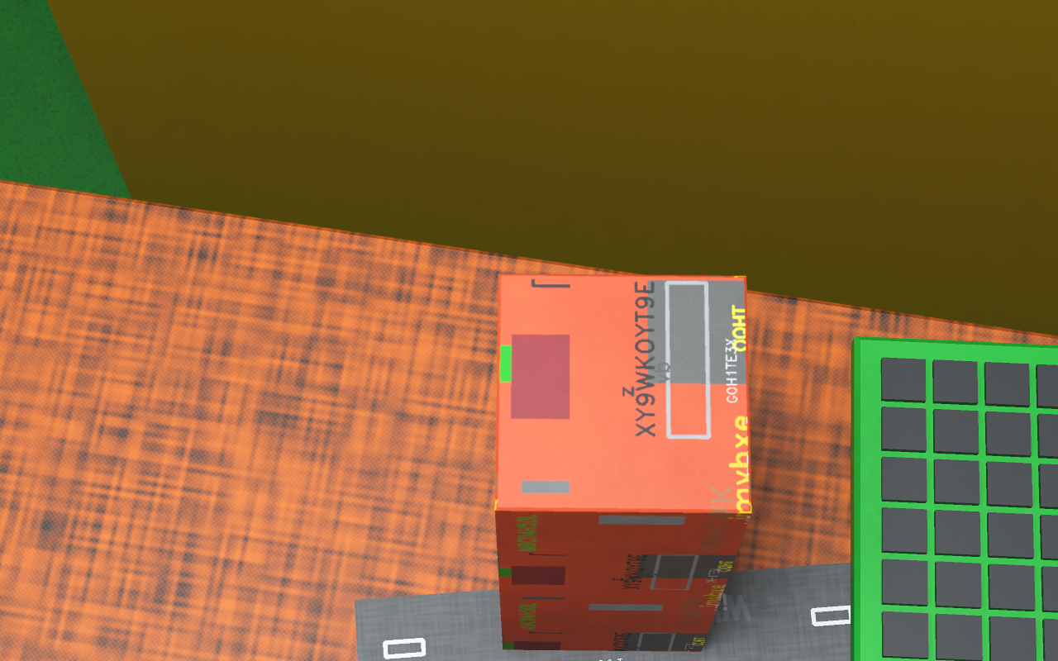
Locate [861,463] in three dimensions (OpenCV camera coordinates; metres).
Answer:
(0.121, 0.048, 0.836)

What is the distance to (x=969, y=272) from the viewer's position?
4.452 ft

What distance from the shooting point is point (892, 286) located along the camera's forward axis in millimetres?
1397

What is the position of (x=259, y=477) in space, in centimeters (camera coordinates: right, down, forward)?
(-9.9, 5.4, 85.0)

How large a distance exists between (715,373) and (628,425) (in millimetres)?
29

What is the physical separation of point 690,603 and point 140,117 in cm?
68.0

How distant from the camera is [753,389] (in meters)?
0.861

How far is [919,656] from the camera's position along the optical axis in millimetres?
810

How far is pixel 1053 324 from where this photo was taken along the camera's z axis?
4.642 feet

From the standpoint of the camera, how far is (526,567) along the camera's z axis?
704 mm

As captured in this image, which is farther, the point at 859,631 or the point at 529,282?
the point at 859,631

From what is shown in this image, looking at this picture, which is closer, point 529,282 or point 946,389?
point 529,282

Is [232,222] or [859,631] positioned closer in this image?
[859,631]

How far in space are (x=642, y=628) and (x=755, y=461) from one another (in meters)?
0.094

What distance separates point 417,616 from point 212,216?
0.578 ft

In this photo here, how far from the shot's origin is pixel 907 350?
33.46 inches

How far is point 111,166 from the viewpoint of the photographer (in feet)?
5.138

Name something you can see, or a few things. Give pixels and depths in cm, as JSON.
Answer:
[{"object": "box", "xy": [619, 458], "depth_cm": 64.4}]
